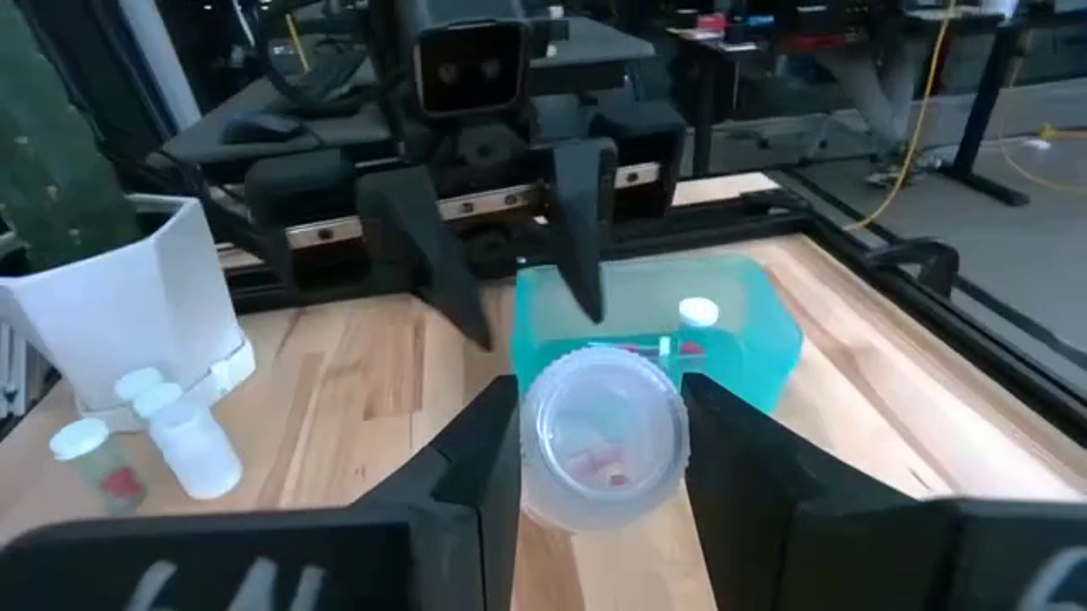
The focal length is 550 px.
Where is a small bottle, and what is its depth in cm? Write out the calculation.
Position in the image: (191, 438)
Opposite edges: (159, 386), (222, 492)
Apparent size = √((222 - 159)² + (492 - 386)²) = 123 px
True size ≈ 7.7 cm
Distance = focal length · true size / apparent size = 550 · 7.7 / 123 = 34.4 cm
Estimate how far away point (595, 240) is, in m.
0.205
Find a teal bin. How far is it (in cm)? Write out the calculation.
Position in the image: (741, 348)
Opposite edges: (515, 312), (803, 338)
Apparent size = √((803 - 515)² + (338 - 312)²) = 289 px
True size ≈ 18.6 cm
Distance = focal length · true size / apparent size = 550 · 18.6 / 289 = 35.4 cm
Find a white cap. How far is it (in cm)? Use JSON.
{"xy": [77, 440], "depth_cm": 30.8}
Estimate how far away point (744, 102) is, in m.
3.296
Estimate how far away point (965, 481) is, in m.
0.311
